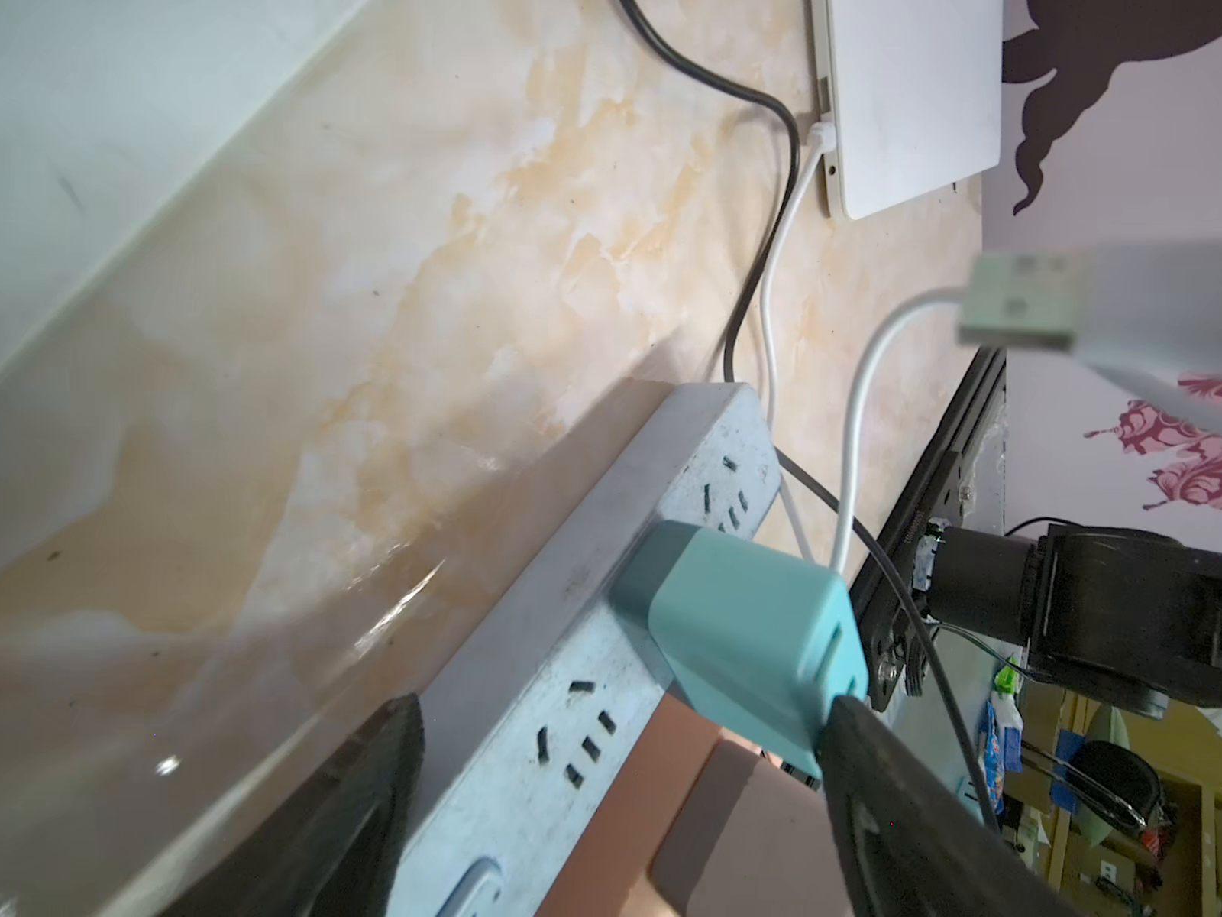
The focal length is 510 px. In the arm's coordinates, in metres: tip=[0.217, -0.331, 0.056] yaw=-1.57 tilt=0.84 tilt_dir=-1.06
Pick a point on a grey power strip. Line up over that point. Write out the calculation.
Grey power strip: at (571, 636)
Spot straight below the gripper: (546, 691)
Error right in the image ≈ 0.007 m
Error up in the image ≈ 0.009 m
Image right, in the arm's axes = (cos(yaw), sin(yaw)) = (cos(-1.57), sin(-1.57)) = (0.001, -1.000)
Image up, in the arm's axes = (-sin(yaw), cos(yaw)) = (1.000, 0.001)
Move = error right * image right + error up * image up = 0.007 * (0.001, -1.000) + 0.009 * (1.000, 0.001) = (0.009, -0.007) m
Target = tip + move = (0.217, -0.331) + (0.009, -0.007) = (0.226, -0.338) m
Distance to move = sqrt(0.009^2 + (-0.007)^2) = 0.011 m
Lined up before moving (within 0.02 m)? 0.011 < 0.02, so yes
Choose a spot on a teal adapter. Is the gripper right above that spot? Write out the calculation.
Teal adapter: at (739, 636)
Spot straight below the gripper: (546, 691)
Error right in the image ≈ 0.024 m
Error up in the image ≈ 0.014 m
Image right, in the arm's axes = (cos(yaw), sin(yaw)) = (cos(-1.57), sin(-1.57)) = (0.001, -1.000)
Image up, in the arm's axes = (-sin(yaw), cos(yaw)) = (1.000, 0.001)
Move = error right * image right + error up * image up = 0.024 * (0.001, -1.000) + 0.014 * (1.000, 0.001) = (0.014, -0.024) m
Target = tip + move = (0.217, -0.331) + (0.014, -0.024) = (0.231, -0.355) m
Distance to move = sqrt(0.014^2 + (-0.024)^2) = 0.028 m
Lined up (within 0.02 m)? 0.028 >= 0.02, so no
